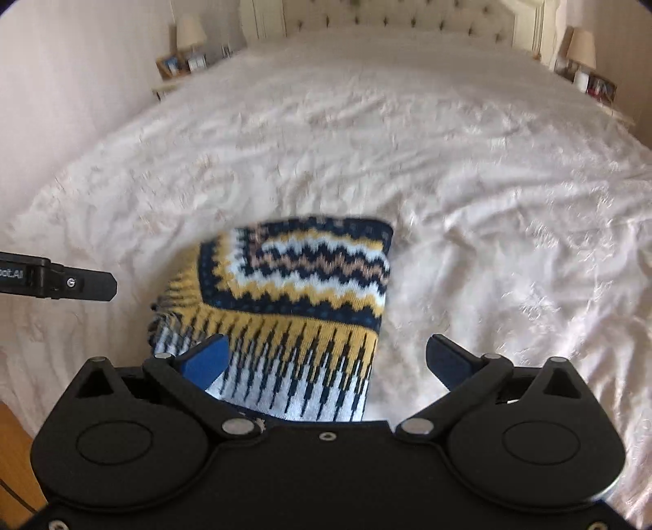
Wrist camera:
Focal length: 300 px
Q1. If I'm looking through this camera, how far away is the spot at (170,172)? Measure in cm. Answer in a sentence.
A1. The depth is 47.8 centimetres.

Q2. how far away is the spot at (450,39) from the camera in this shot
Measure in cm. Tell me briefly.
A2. Depth: 108.3 centimetres.

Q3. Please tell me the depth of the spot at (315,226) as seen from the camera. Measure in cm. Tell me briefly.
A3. About 30.4 centimetres.

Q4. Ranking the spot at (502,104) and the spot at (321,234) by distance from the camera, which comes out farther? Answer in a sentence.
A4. My answer is the spot at (502,104).

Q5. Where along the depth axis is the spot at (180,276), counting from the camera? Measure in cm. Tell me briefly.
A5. Depth: 27.0 centimetres.

